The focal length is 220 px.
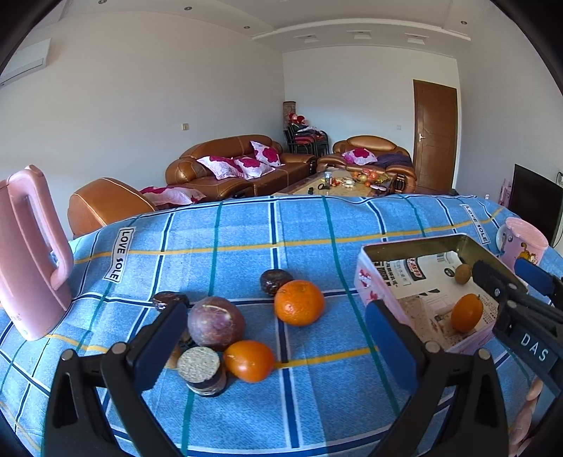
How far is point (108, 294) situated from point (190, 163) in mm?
2209

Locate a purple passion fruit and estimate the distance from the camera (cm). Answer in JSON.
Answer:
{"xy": [215, 322], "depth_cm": 15.2}

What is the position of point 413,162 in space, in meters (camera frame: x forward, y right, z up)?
(3.243, 2.607, 1.473)

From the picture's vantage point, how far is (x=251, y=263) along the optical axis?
26.7 centimetres

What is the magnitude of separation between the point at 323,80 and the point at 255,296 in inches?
178.04

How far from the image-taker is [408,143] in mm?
3117

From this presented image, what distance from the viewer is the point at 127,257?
0.261 metres

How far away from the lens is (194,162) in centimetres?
212.9

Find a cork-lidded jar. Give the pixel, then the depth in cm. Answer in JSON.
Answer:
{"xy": [202, 369], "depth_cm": 12.7}

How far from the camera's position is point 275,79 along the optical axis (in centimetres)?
336.7

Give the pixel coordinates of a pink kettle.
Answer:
(32, 253)

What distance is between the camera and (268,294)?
0.233m

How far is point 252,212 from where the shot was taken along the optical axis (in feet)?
0.996

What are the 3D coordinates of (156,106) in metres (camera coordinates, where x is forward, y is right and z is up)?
(1.792, -1.333, 1.498)

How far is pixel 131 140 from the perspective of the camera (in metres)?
1.690

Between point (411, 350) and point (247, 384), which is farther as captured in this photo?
point (247, 384)

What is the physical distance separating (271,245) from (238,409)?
0.199 metres

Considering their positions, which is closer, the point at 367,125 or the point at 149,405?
the point at 149,405

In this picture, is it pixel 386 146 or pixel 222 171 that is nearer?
pixel 222 171

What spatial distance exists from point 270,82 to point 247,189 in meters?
2.787
